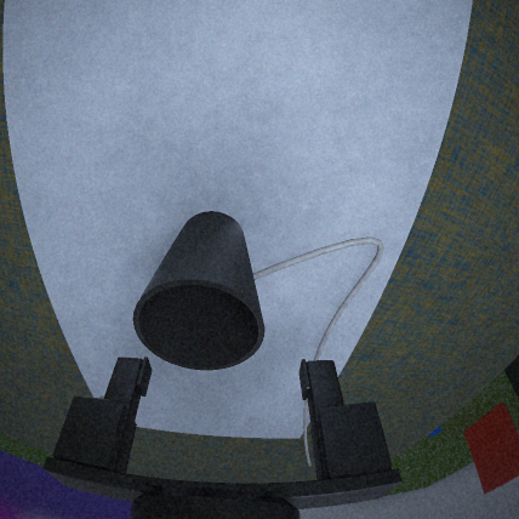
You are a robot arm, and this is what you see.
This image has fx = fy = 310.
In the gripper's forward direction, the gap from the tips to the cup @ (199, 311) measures 2.3 inches.
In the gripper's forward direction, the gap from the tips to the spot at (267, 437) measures 4.6 inches.
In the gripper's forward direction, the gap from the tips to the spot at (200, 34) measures 3.9 inches.
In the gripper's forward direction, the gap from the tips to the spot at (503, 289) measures 4.3 inches.
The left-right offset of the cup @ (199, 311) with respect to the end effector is 0.8 inches to the left.
